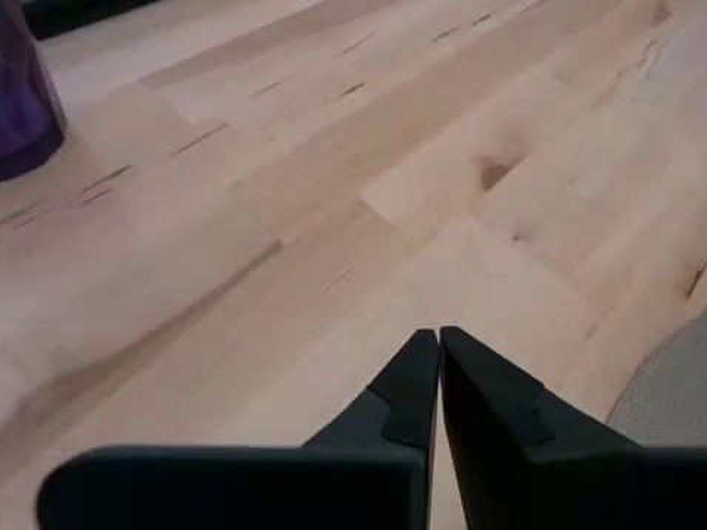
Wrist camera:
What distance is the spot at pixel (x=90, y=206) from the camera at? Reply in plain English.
The depth is 225 mm.
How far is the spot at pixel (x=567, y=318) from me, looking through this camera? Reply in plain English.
The spot at pixel (x=567, y=318) sits about 219 mm away.
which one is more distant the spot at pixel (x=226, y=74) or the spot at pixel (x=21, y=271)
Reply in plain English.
The more distant is the spot at pixel (x=226, y=74).
